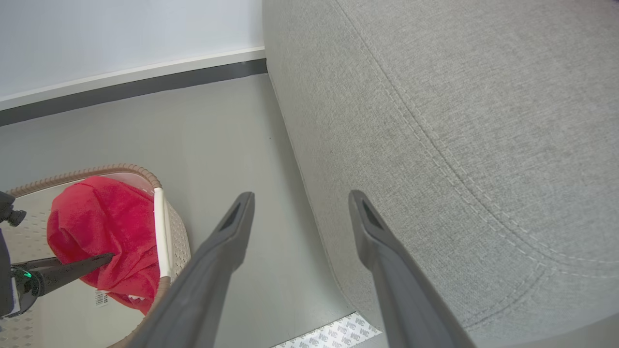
Give an estimate of the distance between point [566, 37] and point [559, 309]. In millimeters, please. A rough figure will do. Say it as you would aloud.
One hundred fifty millimetres.
Estimate the camera's range to point [151, 94]. In millimeters, please. A rough figure will do. Say it as you would aloud.
Five hundred sixty-seven millimetres.
Depth to point [559, 309], please. In millimeters, please. A rough figure will do. Say it as you would aloud.
One hundred eleven millimetres.
What is the depth value of point [514, 255]? In millimeters, please. A rough figure will do. Say it as you would aloud.
One hundred twelve millimetres.
